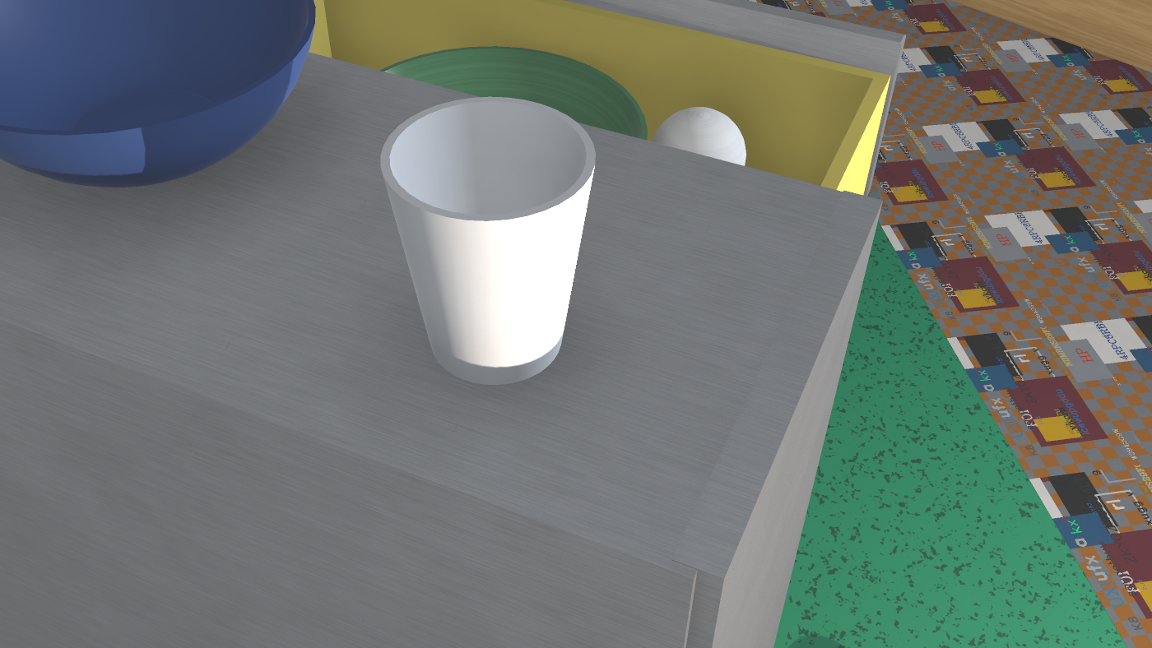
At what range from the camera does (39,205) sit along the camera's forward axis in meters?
0.486

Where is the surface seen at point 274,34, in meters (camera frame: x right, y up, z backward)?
(-0.139, 0.133, -0.535)

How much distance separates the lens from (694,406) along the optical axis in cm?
40.8

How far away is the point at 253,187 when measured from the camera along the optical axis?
498 millimetres

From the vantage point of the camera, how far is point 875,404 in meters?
1.131

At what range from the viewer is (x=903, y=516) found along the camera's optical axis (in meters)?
1.031

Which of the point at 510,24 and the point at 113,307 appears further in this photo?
the point at 510,24

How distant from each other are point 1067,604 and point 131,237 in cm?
81.6

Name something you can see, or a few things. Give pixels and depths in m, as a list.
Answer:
- cup (490, 261): 0.364 m

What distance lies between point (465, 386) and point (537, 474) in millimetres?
48

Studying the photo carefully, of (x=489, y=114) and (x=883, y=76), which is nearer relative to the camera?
(x=489, y=114)

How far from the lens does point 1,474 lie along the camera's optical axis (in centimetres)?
52.7

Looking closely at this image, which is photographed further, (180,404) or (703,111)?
(703,111)

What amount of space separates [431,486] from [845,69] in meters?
0.388

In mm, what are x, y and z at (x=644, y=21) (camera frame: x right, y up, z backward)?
(41, 179, -688)

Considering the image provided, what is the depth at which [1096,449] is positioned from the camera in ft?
7.315

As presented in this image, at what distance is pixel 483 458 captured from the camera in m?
0.389

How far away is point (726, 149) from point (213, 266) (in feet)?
1.035
